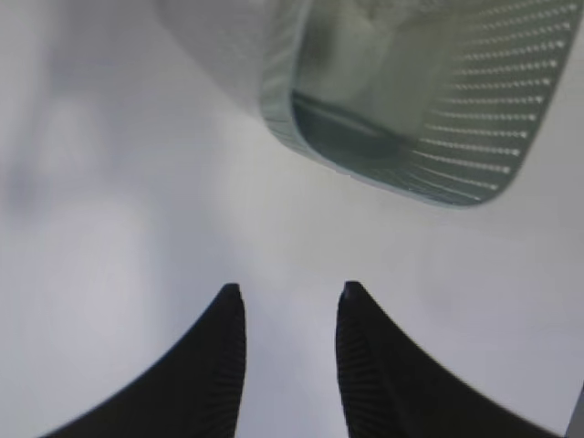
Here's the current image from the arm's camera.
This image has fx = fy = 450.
* **pixel (x=309, y=51) depth from viewpoint:** 29 centimeters
* **pixel (x=406, y=67) vs pixel (x=25, y=218) closest:** pixel (x=25, y=218)
* **proximity winner pixel (x=16, y=100) vs pixel (x=193, y=357):** pixel (x=193, y=357)
